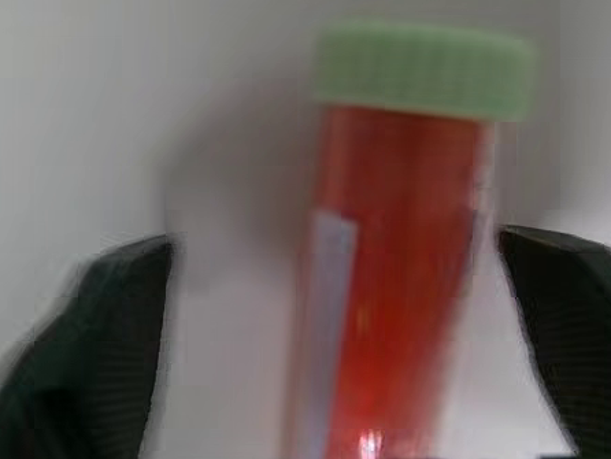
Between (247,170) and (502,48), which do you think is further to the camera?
(247,170)

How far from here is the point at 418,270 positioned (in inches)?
3.45

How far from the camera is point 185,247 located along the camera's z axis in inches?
4.24

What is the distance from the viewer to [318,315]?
0.298ft

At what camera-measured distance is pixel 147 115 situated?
10.3 cm

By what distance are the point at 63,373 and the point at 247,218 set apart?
0.052 m

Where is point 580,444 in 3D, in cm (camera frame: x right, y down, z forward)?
(4.0, 3.2, 7.9)

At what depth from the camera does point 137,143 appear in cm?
10.4

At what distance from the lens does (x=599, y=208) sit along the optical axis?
0.110 m

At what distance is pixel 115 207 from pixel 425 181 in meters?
0.061

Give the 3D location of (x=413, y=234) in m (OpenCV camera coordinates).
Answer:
(0.017, 0.001, 0.086)

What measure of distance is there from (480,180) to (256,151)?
0.042 m

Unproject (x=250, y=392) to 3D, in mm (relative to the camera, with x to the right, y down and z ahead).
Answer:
(-12, 34, 112)

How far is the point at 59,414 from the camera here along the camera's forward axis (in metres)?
0.062

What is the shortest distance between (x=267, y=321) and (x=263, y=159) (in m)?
0.033

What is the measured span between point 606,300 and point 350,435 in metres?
0.048

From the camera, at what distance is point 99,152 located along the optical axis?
4.13 inches

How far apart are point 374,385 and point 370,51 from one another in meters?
0.055

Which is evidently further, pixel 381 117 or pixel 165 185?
pixel 165 185

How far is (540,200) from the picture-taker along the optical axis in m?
0.108
